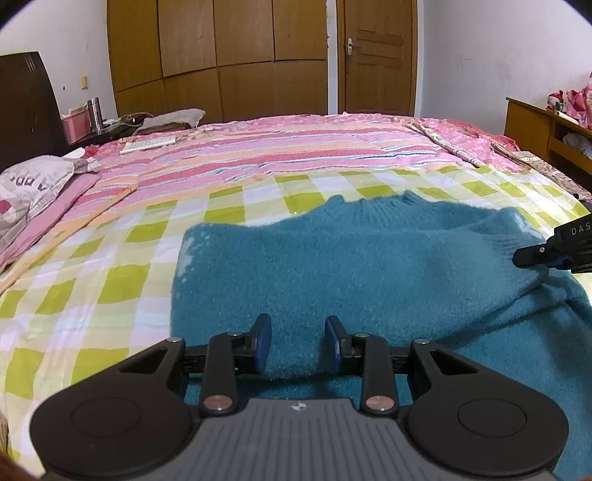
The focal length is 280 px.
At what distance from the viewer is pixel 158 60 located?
4.743ft

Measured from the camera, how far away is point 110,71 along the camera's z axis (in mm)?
1373

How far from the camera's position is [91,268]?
10.59 inches

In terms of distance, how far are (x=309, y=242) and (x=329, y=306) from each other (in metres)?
0.073

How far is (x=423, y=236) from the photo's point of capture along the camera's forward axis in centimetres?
24.0

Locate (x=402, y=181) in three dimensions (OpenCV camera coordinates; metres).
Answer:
(0.181, -0.131, 0.443)

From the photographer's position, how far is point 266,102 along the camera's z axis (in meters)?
1.856

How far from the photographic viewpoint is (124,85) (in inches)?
58.38

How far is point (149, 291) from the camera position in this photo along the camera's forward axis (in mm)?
238

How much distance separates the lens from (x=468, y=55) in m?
1.594

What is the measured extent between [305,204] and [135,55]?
2120mm

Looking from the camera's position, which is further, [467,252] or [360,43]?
[360,43]

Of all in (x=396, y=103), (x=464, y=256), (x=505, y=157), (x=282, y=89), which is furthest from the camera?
(x=396, y=103)

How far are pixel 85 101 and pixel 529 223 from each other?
2.108 meters

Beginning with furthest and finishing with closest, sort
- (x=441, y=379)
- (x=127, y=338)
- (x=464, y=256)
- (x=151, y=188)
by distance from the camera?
(x=151, y=188) > (x=464, y=256) > (x=127, y=338) > (x=441, y=379)

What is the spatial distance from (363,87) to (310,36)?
0.972 meters

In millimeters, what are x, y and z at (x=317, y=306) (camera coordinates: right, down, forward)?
(13, 34, 182)

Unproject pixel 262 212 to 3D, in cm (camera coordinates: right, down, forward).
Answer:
(-4.7, -5.8, 35.6)

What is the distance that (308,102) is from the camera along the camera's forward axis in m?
1.926

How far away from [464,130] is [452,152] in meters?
0.517

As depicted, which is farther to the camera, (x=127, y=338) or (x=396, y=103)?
(x=396, y=103)

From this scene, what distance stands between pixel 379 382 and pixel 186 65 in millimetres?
2206

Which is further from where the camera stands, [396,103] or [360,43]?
[396,103]
